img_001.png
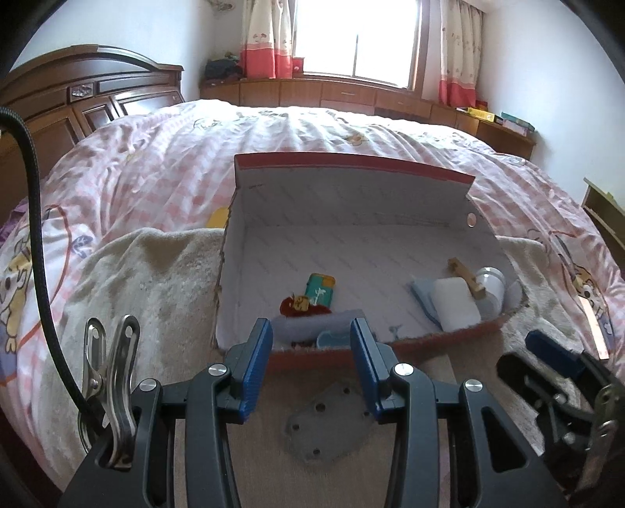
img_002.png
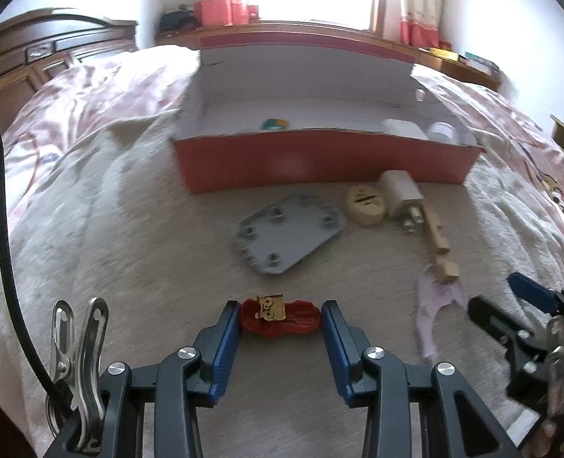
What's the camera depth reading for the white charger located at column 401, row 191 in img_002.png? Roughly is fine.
That's 16 cm.

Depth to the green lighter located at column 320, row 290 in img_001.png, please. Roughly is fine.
That's 20 cm.

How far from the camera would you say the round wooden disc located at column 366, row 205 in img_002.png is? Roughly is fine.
About 16 cm from the camera.

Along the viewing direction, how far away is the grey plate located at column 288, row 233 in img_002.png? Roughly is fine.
Roughly 15 cm from the viewpoint.

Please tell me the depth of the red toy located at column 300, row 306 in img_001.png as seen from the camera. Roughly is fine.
It's roughly 18 cm from the lens.

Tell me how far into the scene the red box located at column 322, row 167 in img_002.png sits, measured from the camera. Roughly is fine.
Estimated at 17 cm.

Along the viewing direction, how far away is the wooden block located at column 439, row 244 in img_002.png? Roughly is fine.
The depth is 14 cm.

